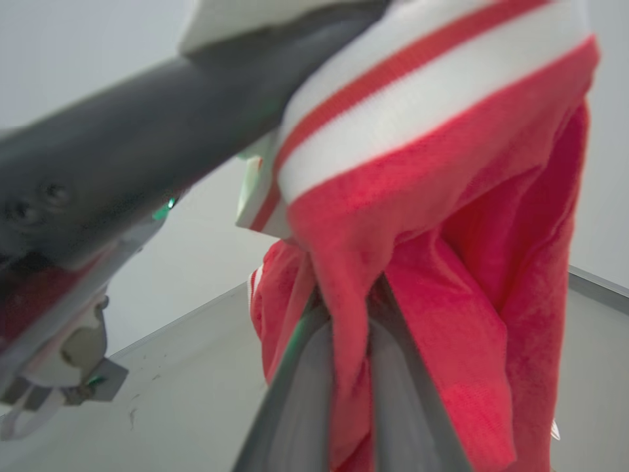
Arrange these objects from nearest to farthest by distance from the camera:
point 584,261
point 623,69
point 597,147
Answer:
point 623,69, point 597,147, point 584,261

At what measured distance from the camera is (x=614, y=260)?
0.57m

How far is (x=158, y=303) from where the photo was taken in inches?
28.86

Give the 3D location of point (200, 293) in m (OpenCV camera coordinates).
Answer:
(-0.263, 0.133, 0.768)

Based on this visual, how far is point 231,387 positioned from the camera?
663 millimetres

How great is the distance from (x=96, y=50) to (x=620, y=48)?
827 millimetres

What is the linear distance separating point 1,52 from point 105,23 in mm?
149

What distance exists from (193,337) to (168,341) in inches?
2.35

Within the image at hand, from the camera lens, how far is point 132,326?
28.07 inches

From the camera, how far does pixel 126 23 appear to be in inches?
20.76

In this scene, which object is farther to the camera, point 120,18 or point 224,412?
point 224,412

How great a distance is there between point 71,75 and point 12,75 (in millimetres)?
74

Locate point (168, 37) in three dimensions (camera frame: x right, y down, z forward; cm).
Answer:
(-25.1, -34.3, 56.3)

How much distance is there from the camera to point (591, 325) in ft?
2.04

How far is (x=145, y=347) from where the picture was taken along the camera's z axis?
2.487 feet

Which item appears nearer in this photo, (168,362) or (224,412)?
(224,412)

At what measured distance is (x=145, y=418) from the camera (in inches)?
25.37

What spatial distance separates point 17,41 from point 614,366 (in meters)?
1.14

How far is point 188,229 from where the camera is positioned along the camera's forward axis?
0.73 metres

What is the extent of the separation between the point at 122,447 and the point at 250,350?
0.28 m

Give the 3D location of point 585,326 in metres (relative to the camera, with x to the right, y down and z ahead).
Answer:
(0.572, 0.193, 0.625)

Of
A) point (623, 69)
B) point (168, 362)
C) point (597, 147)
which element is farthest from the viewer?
point (168, 362)

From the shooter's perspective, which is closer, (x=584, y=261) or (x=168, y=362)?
(x=584, y=261)
